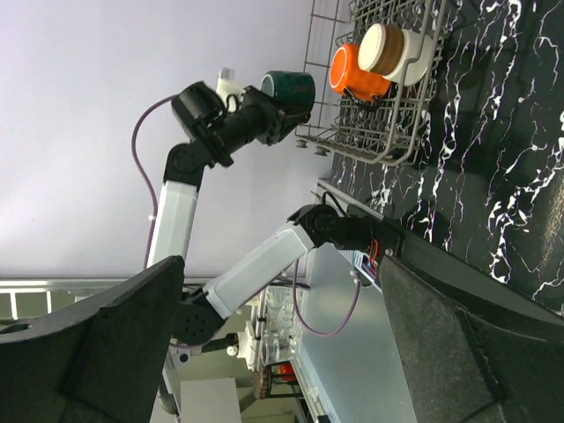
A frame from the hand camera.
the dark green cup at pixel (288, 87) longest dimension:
0.100 m.
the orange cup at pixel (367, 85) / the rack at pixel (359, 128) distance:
0.131 m.
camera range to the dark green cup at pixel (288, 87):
0.635 m.
